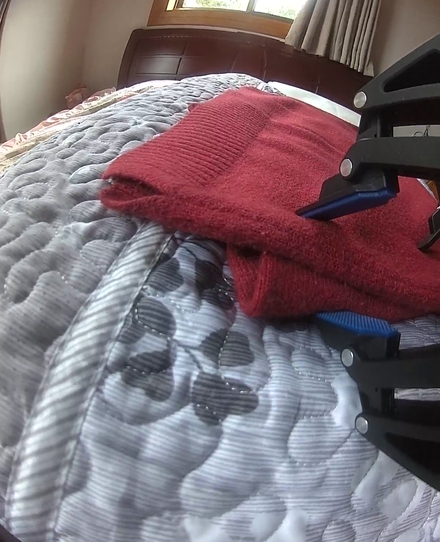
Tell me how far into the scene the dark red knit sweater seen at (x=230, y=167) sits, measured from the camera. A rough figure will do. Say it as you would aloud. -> Fourteen centimetres
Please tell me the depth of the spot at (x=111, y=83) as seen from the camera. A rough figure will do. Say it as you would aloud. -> One hundred twenty centimetres
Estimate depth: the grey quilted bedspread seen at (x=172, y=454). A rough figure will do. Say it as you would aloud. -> Five centimetres
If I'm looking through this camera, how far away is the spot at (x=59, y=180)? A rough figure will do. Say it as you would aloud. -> Eleven centimetres
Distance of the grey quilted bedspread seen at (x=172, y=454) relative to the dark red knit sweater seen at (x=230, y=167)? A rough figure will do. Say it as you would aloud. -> Fifteen centimetres
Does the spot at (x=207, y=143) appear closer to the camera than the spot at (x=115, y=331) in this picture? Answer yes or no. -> No
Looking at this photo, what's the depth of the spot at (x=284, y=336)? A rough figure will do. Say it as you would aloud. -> Nine centimetres
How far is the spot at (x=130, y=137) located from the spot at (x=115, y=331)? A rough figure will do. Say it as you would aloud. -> Sixteen centimetres
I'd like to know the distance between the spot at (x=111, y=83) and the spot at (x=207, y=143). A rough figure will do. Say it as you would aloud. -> One hundred eighty-seven centimetres
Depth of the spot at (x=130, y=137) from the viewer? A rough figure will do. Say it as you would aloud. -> Sixteen centimetres
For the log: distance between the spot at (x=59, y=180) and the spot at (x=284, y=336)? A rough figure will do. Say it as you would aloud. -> Fifteen centimetres
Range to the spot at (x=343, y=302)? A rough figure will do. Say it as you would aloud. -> Nine centimetres
